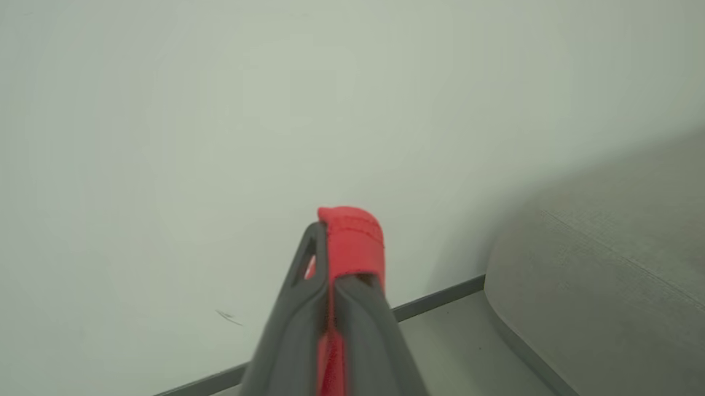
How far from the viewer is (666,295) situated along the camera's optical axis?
1.338ft

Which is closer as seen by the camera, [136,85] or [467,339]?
[136,85]

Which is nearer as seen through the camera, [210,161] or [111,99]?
[111,99]

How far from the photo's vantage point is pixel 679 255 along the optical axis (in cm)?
41.8

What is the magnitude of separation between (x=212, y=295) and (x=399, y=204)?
0.328m

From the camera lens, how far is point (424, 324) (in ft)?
2.514

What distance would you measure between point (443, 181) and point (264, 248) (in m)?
0.317

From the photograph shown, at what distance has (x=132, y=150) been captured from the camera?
0.394 m

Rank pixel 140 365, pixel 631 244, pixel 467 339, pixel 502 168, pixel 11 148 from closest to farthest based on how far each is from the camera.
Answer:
pixel 11 148 < pixel 631 244 < pixel 140 365 < pixel 502 168 < pixel 467 339

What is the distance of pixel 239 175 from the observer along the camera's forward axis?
0.463 metres

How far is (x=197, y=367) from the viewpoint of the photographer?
1.993 feet

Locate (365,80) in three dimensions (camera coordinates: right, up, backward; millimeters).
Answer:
(17, 153, -464)

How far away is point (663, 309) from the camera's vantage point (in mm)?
409

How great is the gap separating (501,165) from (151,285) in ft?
1.979

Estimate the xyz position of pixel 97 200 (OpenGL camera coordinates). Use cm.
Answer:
(-30.3, -0.4, -40.6)

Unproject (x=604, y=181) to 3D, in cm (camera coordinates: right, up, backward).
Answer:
(39.0, 2.5, -56.3)

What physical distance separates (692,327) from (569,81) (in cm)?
41.1

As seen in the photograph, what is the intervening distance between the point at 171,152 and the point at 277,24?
0.193 m

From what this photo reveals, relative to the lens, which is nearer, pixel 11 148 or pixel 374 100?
pixel 11 148

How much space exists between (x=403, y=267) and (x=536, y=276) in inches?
8.88

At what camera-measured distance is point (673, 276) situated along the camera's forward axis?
408mm

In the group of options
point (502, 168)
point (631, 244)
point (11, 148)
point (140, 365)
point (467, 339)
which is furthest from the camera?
point (467, 339)

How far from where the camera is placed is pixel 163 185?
1.407ft
